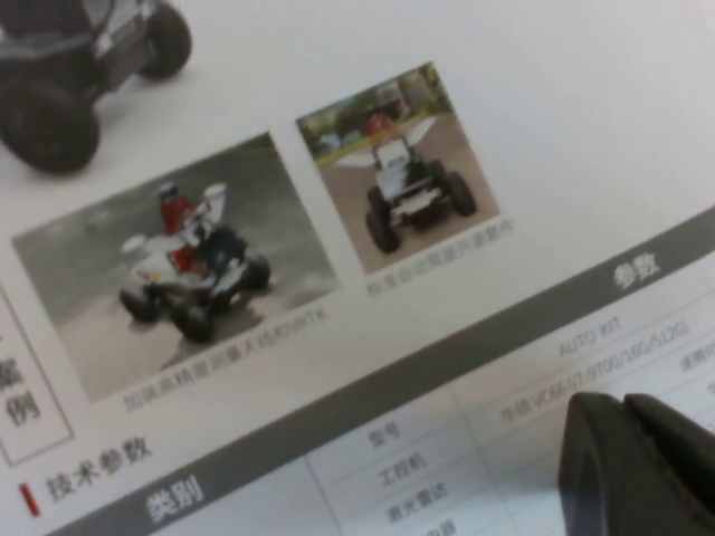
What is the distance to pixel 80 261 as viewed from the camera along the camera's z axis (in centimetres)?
11.2

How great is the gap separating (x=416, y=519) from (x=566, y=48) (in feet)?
0.303

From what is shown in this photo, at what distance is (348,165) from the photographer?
0.398 ft

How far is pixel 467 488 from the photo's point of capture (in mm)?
118

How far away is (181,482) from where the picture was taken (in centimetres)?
11.0

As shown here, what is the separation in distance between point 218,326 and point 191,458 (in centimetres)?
2.2

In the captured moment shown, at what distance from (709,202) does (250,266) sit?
90 millimetres

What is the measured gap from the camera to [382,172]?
0.122 metres

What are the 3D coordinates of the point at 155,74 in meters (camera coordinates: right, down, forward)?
(-0.035, -0.036, 0.120)

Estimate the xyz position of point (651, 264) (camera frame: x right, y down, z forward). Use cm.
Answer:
(5.7, -0.3, 12.9)

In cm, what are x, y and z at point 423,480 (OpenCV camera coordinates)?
(1.2, 3.5, 11.7)

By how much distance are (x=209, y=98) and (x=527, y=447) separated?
8.4 cm

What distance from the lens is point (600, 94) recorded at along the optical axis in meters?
0.131

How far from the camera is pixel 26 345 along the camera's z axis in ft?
0.362

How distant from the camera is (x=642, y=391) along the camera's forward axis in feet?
0.410

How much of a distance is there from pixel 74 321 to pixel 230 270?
26 mm

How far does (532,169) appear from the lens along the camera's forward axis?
0.128m

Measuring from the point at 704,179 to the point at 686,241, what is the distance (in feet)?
0.044
